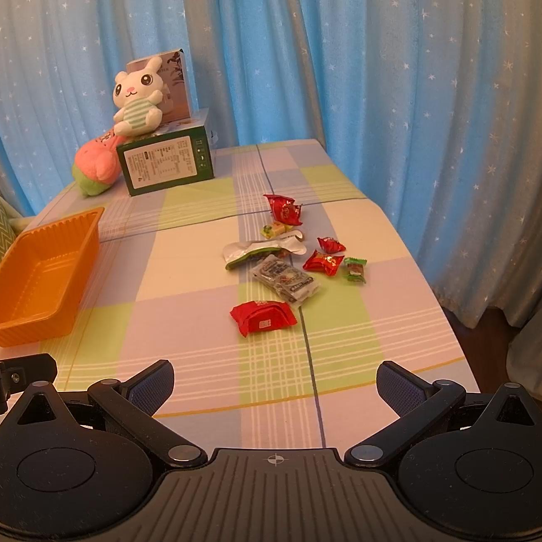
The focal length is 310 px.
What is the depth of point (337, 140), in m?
0.875
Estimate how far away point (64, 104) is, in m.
0.834
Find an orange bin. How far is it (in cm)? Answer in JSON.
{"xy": [29, 302], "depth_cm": 42.0}
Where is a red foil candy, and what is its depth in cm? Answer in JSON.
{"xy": [321, 262], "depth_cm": 39.9}
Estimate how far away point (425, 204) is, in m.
0.980
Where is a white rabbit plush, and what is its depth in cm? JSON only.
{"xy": [138, 91], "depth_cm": 53.0}
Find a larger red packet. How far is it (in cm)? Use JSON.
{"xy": [254, 317], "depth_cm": 33.2}
